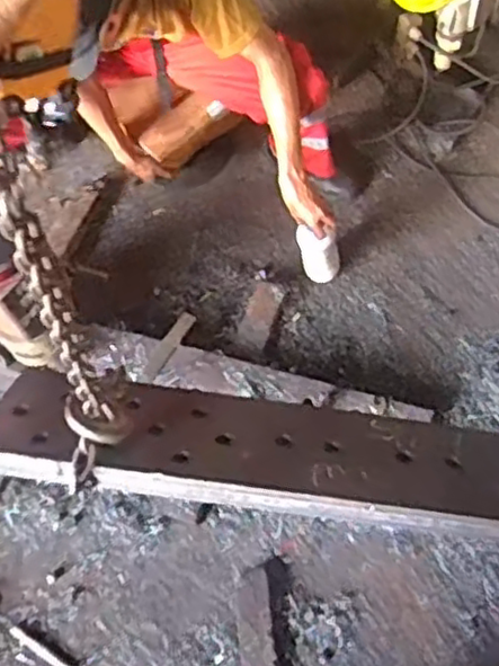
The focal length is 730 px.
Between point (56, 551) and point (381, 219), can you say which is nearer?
point (56, 551)

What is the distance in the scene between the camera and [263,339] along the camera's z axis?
5.943ft

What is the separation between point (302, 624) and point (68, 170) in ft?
4.050

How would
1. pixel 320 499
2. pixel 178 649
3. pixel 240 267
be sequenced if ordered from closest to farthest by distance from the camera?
pixel 320 499 → pixel 178 649 → pixel 240 267

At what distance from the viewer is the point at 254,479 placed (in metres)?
1.286

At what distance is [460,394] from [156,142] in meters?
0.984

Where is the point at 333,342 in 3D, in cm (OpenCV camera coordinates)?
(20.9, 1.5, 183.0)

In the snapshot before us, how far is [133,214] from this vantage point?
2023 millimetres

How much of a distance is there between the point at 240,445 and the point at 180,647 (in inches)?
22.64

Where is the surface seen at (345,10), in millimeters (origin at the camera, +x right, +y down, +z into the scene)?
(322, -1123, 2399)

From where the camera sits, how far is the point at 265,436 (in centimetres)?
132.4

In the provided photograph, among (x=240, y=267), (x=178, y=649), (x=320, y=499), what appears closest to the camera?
(x=320, y=499)

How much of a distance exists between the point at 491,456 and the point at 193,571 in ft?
2.416

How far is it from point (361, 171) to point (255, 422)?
3.148 feet

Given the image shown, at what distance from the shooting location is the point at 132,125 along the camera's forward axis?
1870 millimetres

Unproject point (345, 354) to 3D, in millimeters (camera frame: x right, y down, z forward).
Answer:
(235, 45, 1816)

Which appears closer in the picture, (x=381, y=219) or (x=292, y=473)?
(x=292, y=473)

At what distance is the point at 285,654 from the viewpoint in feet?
5.333

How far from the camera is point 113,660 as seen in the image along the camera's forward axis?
1.686m

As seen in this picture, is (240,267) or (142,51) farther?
(240,267)

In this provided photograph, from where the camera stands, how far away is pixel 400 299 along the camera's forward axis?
187.1 centimetres

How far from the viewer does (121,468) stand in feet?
4.100

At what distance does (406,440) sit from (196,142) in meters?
0.995
